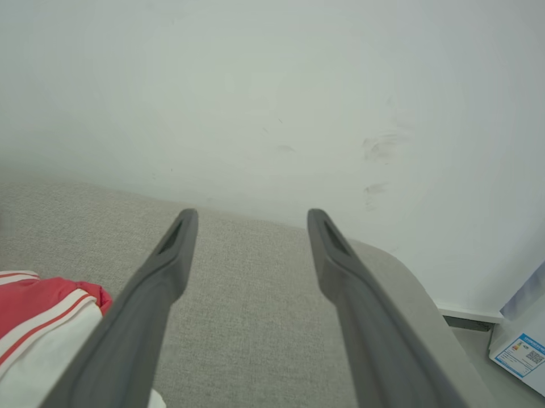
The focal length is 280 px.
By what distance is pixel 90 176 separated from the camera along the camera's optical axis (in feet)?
1.930

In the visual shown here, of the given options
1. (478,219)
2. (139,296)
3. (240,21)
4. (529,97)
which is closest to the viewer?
(139,296)

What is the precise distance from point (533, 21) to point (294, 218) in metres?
0.564

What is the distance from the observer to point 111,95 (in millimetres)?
510

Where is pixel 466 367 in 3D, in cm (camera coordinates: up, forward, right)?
(-17.4, 30.2, 20.6)

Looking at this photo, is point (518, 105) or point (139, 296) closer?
point (139, 296)

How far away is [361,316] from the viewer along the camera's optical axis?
70mm

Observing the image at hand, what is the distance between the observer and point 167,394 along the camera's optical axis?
191 millimetres

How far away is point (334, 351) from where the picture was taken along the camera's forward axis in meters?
0.267

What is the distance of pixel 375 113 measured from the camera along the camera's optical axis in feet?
1.798

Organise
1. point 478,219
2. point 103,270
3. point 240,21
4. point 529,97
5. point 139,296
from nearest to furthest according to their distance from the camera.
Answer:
point 139,296, point 103,270, point 240,21, point 529,97, point 478,219

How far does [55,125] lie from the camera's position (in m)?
0.532

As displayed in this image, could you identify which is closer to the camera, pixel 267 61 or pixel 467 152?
pixel 267 61

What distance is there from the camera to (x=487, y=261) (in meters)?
0.750

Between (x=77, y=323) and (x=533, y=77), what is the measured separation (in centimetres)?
78.2

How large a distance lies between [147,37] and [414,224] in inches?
27.14

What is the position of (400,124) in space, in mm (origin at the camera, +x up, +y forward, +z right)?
(158, 560, 251)

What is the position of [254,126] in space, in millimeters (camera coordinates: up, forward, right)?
(157, 551, -37)

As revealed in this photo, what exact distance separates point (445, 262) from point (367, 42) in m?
0.577

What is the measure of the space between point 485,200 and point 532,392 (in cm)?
52.8

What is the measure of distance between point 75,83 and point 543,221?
1094 millimetres

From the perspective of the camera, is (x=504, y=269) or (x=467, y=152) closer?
(x=467, y=152)

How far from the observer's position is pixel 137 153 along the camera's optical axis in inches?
22.39
